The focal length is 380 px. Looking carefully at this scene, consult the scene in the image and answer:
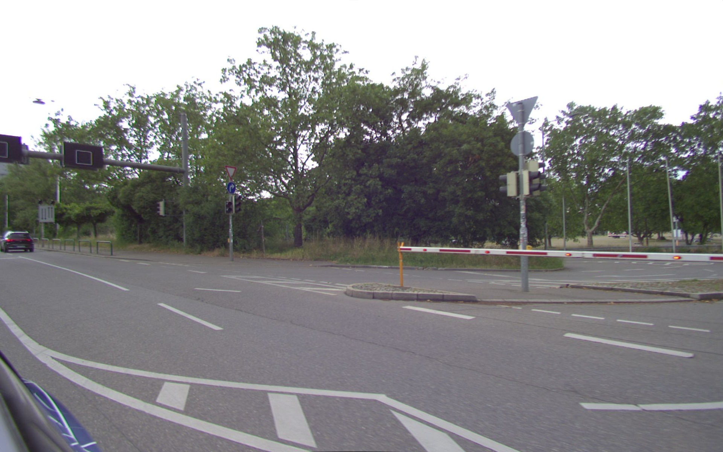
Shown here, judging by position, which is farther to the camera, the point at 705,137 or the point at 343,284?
the point at 705,137

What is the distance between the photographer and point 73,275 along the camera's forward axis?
555 inches

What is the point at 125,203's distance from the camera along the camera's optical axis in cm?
2626

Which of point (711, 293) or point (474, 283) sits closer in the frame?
point (711, 293)

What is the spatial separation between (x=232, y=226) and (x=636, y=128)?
36423 millimetres

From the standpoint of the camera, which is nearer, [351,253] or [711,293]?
[711,293]

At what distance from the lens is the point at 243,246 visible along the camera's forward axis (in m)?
21.1

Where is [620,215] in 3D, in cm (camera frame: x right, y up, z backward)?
(2498, 87, -3555)

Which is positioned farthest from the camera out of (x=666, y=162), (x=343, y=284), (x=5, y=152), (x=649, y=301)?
(x=666, y=162)

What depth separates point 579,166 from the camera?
36784mm

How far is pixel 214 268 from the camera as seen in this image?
655 inches

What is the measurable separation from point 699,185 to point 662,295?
3217cm

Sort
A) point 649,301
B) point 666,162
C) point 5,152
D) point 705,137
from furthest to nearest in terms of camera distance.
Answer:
point 666,162 > point 705,137 > point 5,152 > point 649,301

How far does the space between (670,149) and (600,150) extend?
5.37 meters

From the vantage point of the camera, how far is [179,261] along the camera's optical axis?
19.7 meters

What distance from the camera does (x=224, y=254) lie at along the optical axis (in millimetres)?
21184

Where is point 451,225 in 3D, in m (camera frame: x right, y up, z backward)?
(4.87, -0.04, -19.09)

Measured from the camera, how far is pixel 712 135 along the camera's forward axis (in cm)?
3071

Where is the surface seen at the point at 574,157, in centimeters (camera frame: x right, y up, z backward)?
(2400, 714, -4118)

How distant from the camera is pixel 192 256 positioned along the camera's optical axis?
22855 millimetres

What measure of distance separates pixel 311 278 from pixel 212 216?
12.3 metres

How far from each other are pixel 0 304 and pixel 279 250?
14.9 meters

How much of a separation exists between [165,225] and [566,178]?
35555 millimetres
